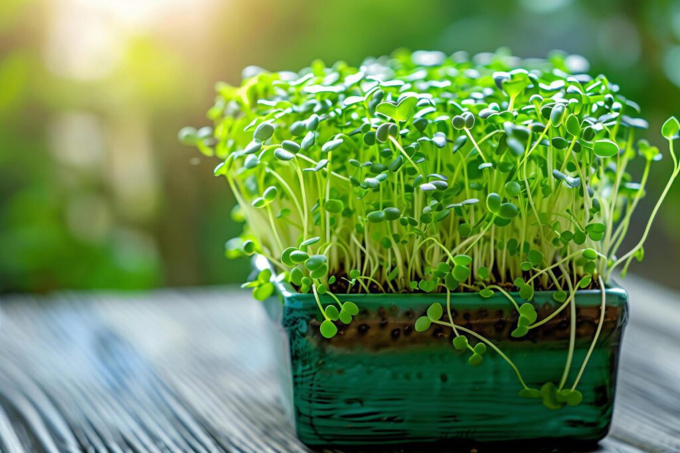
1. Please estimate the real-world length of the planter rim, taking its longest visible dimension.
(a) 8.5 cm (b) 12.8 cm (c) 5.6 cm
b
